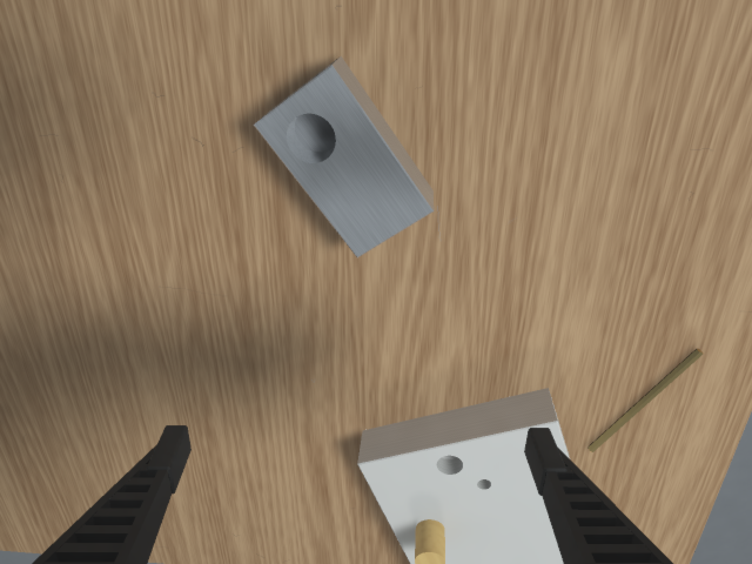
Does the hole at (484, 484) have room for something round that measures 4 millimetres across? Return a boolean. True
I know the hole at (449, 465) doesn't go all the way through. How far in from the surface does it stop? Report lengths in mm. 10 millimetres
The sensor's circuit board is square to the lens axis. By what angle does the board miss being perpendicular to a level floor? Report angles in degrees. 61 deg
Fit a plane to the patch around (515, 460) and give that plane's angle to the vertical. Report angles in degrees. 90 deg
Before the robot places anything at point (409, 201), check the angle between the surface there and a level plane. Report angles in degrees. 0 deg
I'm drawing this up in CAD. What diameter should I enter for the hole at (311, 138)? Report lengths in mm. 17 millimetres
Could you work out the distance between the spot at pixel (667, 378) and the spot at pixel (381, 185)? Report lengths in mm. 160 millimetres
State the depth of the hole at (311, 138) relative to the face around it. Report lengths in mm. 14 millimetres
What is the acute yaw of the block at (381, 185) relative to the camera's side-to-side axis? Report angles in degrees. 55 deg
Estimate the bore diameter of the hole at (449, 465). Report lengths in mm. 12 millimetres
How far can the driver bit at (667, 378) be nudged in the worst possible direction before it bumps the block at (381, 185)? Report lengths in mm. 136 millimetres
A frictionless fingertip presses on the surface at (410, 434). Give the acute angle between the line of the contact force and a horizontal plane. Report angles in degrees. 0 deg
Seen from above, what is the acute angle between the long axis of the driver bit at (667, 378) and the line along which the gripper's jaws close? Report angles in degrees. 61 deg
